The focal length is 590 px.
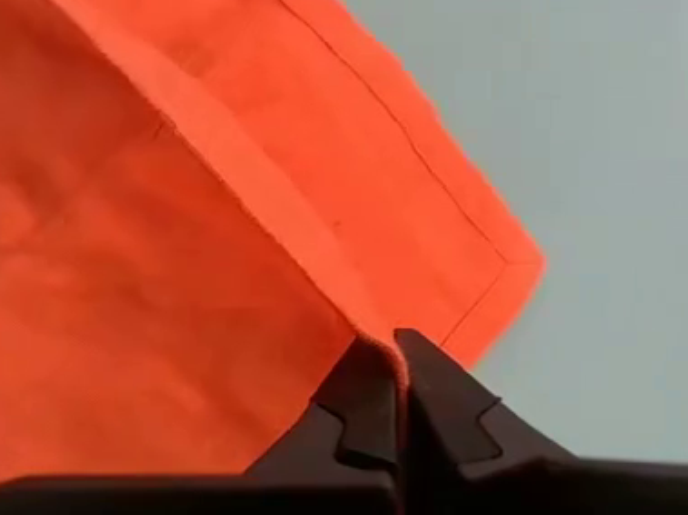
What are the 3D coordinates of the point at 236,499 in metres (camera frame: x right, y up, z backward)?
(-0.006, -0.014, -0.033)

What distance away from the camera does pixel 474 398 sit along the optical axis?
0.248 feet

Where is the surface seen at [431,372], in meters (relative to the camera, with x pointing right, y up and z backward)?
(0.012, -0.016, -0.084)

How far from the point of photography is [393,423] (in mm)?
69

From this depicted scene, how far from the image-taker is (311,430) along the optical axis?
0.219 feet

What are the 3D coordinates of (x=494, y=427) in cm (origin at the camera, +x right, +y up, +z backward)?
(1.7, -1.9, -6.8)

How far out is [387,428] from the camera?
0.068m

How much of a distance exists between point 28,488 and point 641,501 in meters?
0.036

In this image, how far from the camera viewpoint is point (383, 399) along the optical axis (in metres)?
0.076

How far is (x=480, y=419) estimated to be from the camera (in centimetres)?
7.0

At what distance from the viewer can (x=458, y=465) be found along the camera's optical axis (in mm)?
61

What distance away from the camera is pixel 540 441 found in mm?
64

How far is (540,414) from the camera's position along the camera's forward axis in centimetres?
19.1
